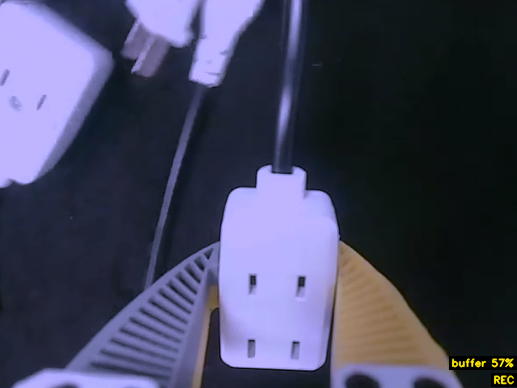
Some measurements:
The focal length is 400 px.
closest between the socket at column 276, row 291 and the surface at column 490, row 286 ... The socket at column 276, row 291
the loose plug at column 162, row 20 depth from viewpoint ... 0.13 m
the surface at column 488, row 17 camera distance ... 0.15 m
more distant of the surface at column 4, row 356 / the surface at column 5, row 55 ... The surface at column 4, row 356
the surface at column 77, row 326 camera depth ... 0.17 m
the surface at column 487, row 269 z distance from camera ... 0.18 m
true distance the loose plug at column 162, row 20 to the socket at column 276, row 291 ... 0.09 m
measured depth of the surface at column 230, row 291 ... 0.11 m
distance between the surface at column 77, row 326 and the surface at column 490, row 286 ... 0.18 m
